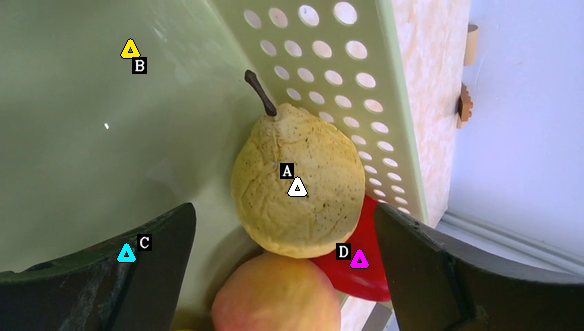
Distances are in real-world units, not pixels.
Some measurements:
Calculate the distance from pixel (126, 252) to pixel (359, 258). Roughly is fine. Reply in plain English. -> The direct distance between pixel (126, 252) and pixel (359, 258) works out to 138 mm.
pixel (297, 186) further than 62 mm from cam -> yes
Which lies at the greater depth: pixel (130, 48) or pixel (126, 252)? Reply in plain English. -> Between pixel (130, 48) and pixel (126, 252), the more distant from the lens is pixel (130, 48).
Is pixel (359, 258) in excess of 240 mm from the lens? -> no
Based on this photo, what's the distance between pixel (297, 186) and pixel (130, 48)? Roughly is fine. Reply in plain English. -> distance from pixel (297, 186) to pixel (130, 48) is roughly 89 mm
